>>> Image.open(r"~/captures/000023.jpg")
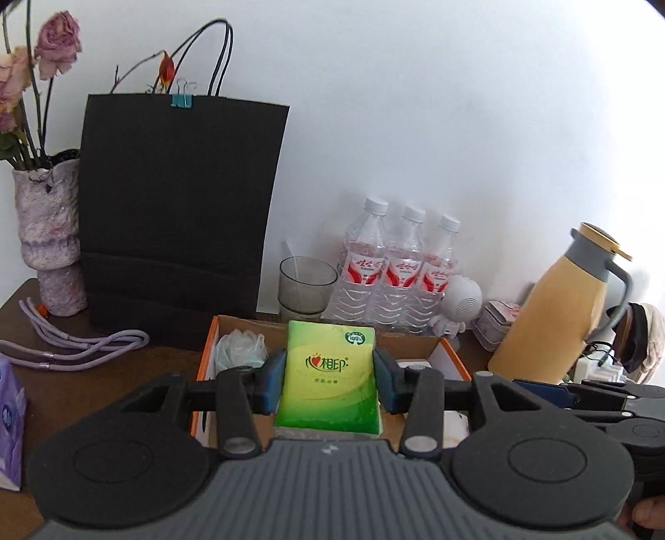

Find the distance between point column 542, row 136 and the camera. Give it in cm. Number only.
42.0
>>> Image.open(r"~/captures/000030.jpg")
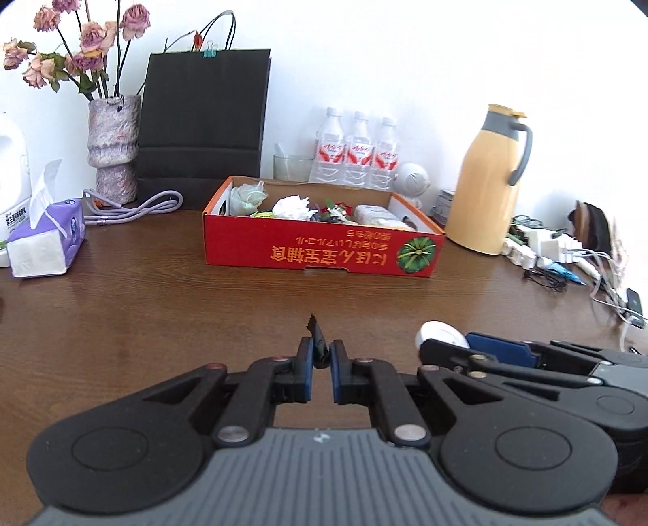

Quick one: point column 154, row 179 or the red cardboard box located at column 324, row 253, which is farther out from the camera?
point column 154, row 179
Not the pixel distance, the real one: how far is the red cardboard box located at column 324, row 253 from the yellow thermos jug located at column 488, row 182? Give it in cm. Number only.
37.2
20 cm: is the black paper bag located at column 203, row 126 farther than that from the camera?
yes
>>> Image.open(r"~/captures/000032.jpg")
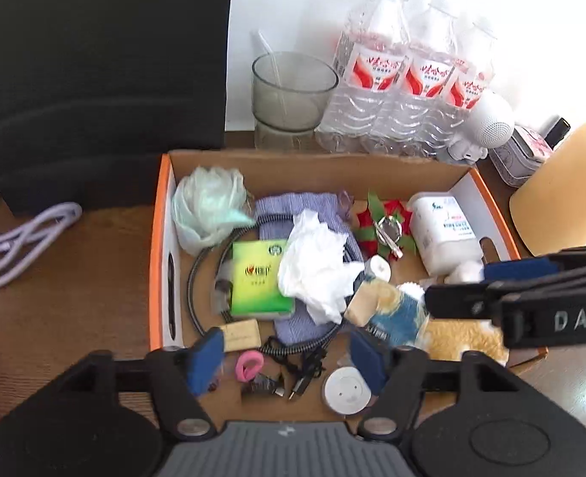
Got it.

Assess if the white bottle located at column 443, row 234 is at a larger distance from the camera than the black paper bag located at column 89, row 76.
yes
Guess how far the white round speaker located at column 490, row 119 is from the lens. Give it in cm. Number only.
33.0
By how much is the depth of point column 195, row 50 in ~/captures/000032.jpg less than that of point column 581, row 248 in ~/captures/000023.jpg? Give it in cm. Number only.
17.6
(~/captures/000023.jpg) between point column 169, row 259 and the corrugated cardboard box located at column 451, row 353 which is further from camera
corrugated cardboard box located at column 451, row 353
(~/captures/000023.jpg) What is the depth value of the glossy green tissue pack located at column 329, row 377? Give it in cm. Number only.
13.8
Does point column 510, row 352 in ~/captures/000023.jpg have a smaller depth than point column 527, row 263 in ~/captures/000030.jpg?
yes
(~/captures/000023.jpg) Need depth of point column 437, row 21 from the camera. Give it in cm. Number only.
31.3
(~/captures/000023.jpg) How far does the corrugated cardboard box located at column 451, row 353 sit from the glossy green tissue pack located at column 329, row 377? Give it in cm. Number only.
32.6
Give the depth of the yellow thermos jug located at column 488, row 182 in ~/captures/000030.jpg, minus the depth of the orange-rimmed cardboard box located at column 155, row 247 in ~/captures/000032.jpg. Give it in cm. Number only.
30.8
